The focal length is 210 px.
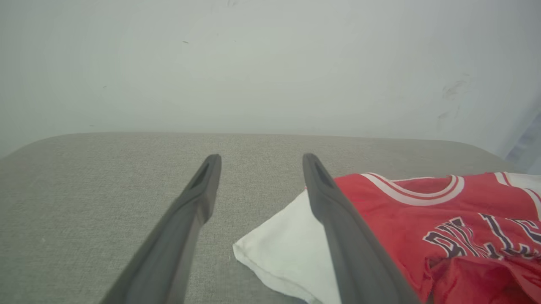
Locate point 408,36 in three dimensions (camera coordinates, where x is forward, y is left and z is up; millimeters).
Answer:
(563, -395, 307)

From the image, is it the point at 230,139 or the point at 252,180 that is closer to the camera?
the point at 252,180

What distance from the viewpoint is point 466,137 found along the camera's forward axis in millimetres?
782

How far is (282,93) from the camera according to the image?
58.8 cm

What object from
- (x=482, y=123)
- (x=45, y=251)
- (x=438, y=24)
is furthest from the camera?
(x=482, y=123)

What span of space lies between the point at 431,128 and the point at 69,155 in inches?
39.74

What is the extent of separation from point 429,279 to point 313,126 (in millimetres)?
513

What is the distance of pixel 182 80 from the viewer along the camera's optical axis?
0.531 metres

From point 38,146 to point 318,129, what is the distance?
0.656 meters

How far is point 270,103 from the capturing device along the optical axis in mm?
597

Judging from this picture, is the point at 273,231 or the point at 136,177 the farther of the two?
the point at 136,177

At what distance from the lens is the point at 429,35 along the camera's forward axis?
0.569 metres

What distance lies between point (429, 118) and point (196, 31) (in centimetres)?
78.9

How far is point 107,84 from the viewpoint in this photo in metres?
0.508

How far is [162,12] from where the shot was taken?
45.5 cm

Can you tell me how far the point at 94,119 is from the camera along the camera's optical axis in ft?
1.787

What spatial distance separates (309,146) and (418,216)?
222 millimetres

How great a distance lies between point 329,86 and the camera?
599 millimetres

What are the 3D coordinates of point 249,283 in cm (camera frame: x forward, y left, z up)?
(18.3, 1.7, -12.4)

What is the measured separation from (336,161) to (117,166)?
0.355 m

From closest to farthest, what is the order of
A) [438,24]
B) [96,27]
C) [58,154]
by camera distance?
[58,154] < [96,27] < [438,24]

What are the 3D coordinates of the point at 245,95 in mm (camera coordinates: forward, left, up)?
(575, 64, 139)

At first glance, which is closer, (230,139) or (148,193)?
(148,193)
